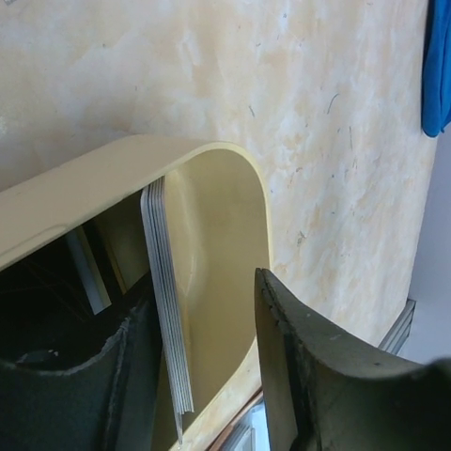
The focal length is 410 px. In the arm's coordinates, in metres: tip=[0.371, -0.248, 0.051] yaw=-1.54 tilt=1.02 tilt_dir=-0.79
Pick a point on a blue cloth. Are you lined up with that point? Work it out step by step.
Blue cloth: at (436, 56)
Where the gripper would land if lowered vertically: (141, 256)
Offset right in the image ~ 0.420 m
Offset up in the image ~ 0.129 m
Image right, in the arm's axes = (cos(yaw), sin(yaw)) = (cos(-1.54), sin(-1.54)) = (0.031, -1.000)
Image up, in the arm's axes = (-sin(yaw), cos(yaw)) = (1.000, 0.031)
Move = offset right * image right + offset up * image up = 0.420 * (0.031, -1.000) + 0.129 * (1.000, 0.031) = (0.142, -0.416) m
Goal = tip + move = (0.371, -0.248) + (0.142, -0.416) = (0.513, -0.664) m
Distance to move = sqrt(0.142**2 + (-0.416)**2) = 0.440 m
Lined up (within 0.02 m)? 0.440 >= 0.02, so no
